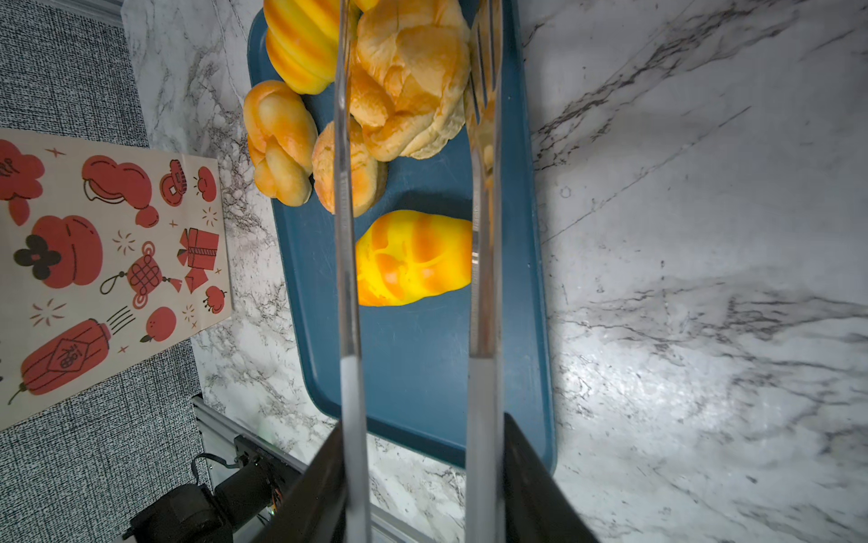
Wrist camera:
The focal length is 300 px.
Is the arm lined up on the blue tray at [414, 338], give or take 0.05 meters? Return JSON. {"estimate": false}
How far is the blue tray at [414, 338] beyond where the jaws currently end, along the gripper axis in meters? Return JSON. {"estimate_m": 0.134}
Find the offset of the round bun at [411, 55] from the fingertip point, expressed in the gripper frame. (in meters) Return JSON. Use signs: + is right and up and forward. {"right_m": -0.007, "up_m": 0.106, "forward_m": 0.108}
